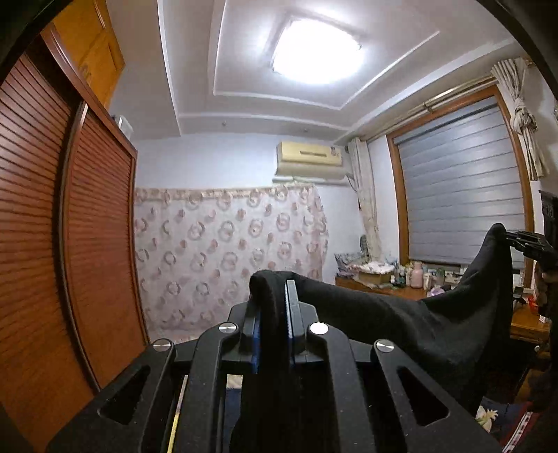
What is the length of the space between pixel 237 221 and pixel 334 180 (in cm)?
131.5

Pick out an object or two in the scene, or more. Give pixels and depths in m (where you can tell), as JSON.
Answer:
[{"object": "blinded window", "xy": [460, 192]}, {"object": "air conditioner", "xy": [310, 157], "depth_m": 2.349}, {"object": "patterned curtain", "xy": [227, 251], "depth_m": 2.170}, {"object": "black knitted garment", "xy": [436, 314]}, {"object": "slatted wooden wardrobe", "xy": [70, 227]}]

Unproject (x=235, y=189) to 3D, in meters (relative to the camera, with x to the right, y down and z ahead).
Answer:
(-0.409, -0.470, 2.214)

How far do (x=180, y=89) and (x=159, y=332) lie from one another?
2.40 metres

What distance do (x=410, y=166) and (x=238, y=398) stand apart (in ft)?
7.82

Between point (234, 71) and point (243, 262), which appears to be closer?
point (234, 71)

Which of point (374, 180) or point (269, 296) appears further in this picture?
point (374, 180)

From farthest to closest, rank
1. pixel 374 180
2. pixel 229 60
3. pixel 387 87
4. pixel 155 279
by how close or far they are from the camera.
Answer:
pixel 374 180, pixel 155 279, pixel 387 87, pixel 229 60

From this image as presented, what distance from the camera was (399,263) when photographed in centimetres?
202.3

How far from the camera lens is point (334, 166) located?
2434 mm

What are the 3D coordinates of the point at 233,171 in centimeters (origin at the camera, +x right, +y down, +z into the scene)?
(-43.6, -67.4, 222.2)

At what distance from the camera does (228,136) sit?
2232 mm

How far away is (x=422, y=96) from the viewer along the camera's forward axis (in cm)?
132.8

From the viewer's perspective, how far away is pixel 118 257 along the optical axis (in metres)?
0.88

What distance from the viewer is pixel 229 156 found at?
222.0cm

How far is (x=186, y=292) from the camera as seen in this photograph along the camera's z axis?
2.02 meters

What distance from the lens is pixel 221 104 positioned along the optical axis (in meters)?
1.77

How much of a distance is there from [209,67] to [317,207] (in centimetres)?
187.0
